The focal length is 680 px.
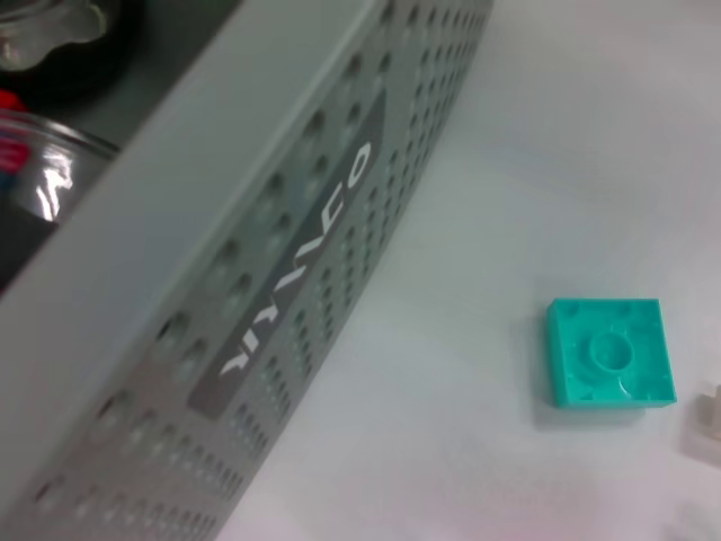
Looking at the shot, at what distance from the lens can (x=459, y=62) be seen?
18.9cm

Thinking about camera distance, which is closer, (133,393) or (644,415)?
(133,393)

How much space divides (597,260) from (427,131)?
8.2 centimetres

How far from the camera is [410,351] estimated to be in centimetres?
21.1

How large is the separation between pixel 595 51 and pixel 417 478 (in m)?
0.165

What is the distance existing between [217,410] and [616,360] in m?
0.137

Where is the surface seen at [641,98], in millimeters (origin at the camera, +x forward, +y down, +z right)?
(245, -62, 102)

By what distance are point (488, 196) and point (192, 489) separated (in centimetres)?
14.6

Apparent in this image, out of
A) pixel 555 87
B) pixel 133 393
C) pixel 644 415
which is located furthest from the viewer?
pixel 555 87

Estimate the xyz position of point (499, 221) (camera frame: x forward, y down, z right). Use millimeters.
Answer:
(227, -18, 48)

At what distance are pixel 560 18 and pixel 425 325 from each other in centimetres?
13.0

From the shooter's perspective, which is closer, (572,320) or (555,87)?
(572,320)

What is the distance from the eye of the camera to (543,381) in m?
0.209

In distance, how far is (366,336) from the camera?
0.211 m

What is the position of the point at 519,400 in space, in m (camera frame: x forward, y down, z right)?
(0.207, 0.038, 0.050)

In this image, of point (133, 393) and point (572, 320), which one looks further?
point (572, 320)

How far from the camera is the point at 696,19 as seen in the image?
25.9 cm

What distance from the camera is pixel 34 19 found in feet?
0.769

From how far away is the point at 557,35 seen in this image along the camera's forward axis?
0.253 metres

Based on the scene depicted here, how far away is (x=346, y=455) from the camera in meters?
0.199

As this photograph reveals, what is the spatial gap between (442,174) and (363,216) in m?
0.097

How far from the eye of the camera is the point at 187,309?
0.247 ft

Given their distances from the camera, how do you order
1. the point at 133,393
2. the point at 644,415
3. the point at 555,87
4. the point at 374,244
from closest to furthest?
1. the point at 133,393
2. the point at 374,244
3. the point at 644,415
4. the point at 555,87
